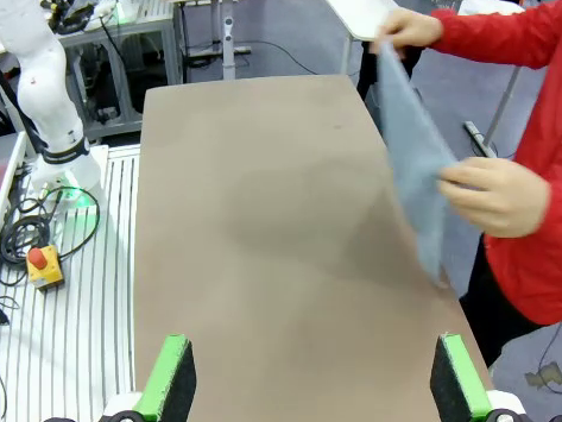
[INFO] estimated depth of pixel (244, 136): 1.041m
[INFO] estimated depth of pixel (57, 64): 0.793m
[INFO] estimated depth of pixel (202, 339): 0.699m
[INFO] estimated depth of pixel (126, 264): 0.957m
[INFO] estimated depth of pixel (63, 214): 1.037m
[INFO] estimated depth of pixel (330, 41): 3.288m
